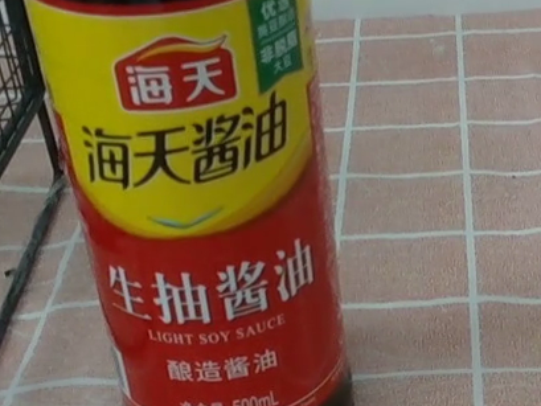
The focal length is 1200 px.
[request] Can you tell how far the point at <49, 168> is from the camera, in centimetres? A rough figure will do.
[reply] Approximately 49 centimetres.
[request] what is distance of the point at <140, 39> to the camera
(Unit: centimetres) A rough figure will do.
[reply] Approximately 23 centimetres.
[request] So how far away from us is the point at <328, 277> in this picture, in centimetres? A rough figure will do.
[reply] Approximately 30 centimetres.
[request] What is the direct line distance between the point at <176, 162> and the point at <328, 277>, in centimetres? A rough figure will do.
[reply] Approximately 6 centimetres.
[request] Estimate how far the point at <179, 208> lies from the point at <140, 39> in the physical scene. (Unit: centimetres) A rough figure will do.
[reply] Approximately 4 centimetres.
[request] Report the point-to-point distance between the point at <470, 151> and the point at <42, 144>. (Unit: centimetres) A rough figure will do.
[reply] Approximately 18 centimetres.
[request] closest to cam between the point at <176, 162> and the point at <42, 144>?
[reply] The point at <176, 162>.
